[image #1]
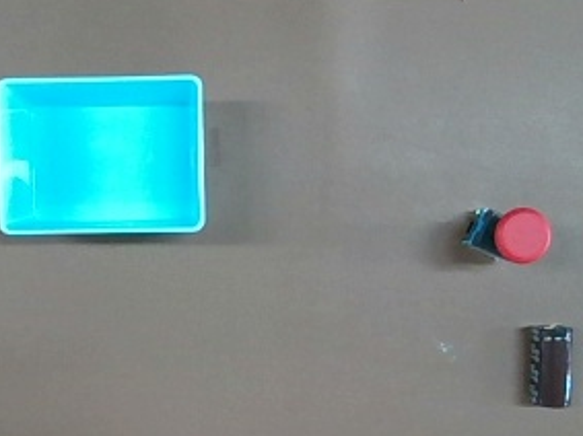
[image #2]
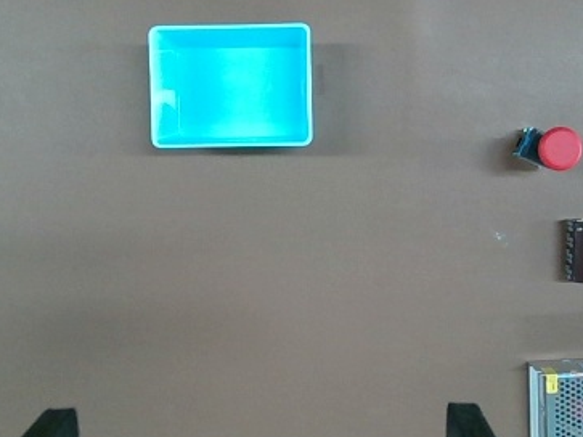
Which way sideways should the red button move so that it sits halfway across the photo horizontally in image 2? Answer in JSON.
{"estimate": "left"}
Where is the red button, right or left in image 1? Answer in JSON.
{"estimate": "right"}
